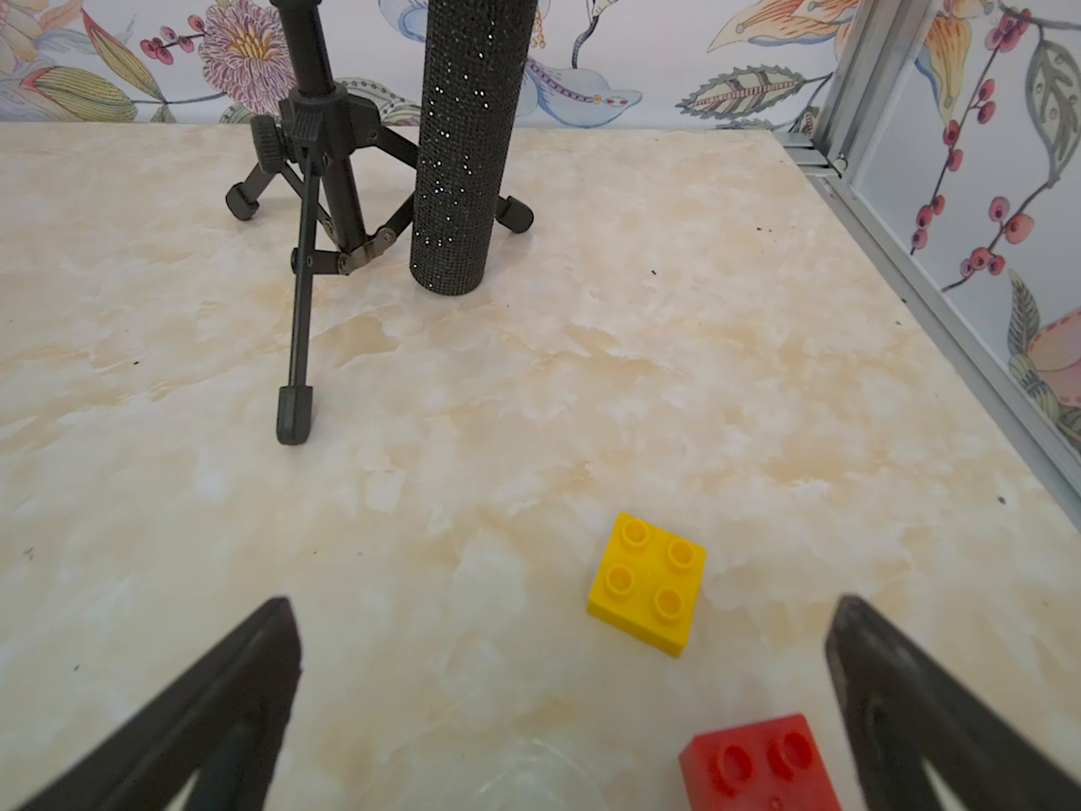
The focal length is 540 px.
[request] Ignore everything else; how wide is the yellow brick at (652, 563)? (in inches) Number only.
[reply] 1.3
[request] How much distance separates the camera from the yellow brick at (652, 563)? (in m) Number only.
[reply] 0.181
